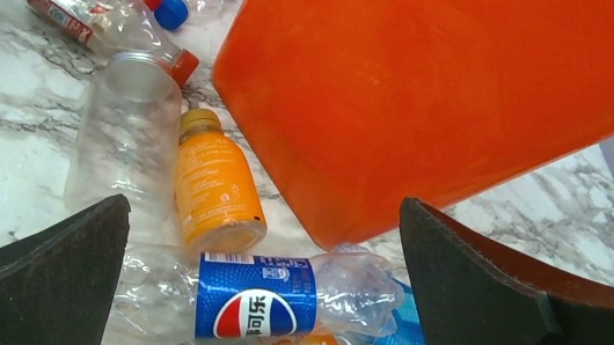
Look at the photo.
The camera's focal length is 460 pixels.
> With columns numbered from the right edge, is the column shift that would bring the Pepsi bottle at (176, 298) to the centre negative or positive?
negative
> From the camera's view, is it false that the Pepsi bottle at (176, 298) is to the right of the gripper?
yes
